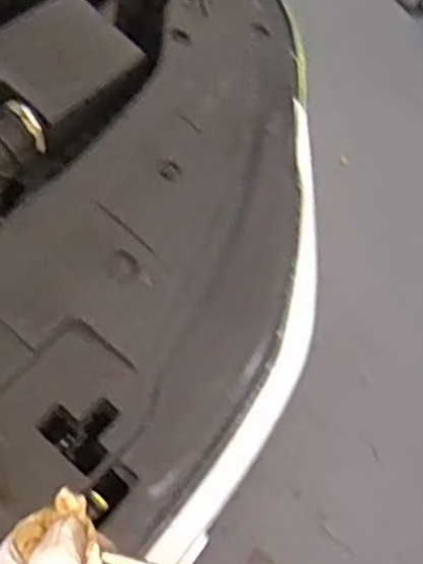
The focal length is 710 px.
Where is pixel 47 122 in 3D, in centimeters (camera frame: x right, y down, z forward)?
(-22.1, -21.5, 93.7)

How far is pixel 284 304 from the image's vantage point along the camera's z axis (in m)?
0.94

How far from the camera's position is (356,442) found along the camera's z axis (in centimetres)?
163.1

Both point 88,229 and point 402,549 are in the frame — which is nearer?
point 88,229

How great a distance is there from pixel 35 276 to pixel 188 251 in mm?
202

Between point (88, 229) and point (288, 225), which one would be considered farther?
point (288, 225)

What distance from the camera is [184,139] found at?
1000 millimetres

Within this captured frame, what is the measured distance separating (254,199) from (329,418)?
805 mm

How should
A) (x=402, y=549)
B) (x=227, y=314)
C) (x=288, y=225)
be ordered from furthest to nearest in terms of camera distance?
(x=402, y=549)
(x=288, y=225)
(x=227, y=314)

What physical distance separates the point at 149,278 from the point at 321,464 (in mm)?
897

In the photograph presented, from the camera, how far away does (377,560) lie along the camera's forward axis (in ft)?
5.06

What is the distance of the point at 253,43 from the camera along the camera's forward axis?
1.13 metres

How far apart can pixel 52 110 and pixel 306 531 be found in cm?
106.4

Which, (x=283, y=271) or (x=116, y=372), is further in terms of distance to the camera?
(x=283, y=271)

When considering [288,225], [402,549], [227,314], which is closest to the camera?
[227,314]

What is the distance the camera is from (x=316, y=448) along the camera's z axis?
1611 millimetres

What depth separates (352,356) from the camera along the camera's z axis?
5.515 feet

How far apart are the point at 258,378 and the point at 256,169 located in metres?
0.31

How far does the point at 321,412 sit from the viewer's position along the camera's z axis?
1.65 meters

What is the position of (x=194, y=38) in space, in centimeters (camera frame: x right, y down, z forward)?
(-2.8, -36.1, 107.1)

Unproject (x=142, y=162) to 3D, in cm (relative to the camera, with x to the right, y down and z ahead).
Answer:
(-9.5, -16.0, 95.2)

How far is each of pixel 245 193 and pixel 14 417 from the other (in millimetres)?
445

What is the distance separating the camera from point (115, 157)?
93.4 cm
